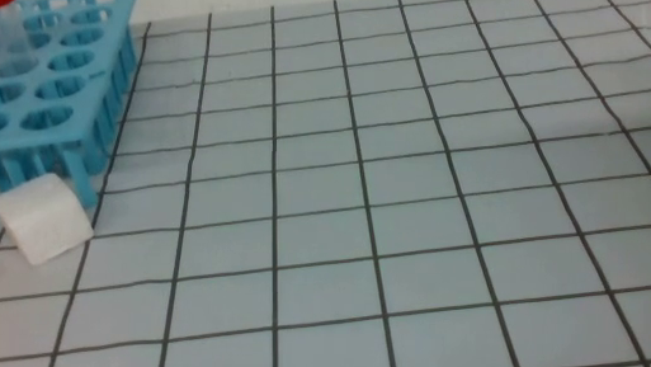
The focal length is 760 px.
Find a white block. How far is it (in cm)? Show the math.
Pixel: (42, 213)
Endpoints: (26, 183), (61, 253)
Apparent span = sqrt((61 - 26)^2 + (253 - 183)^2) = 78 px
Physical span: about 3.8 cm
Distance = focal length * physical span / apparent span = 760 * 3.8 / 78 = 37.0 cm
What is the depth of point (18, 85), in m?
0.430
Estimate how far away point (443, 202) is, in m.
0.399
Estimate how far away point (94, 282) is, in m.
0.374
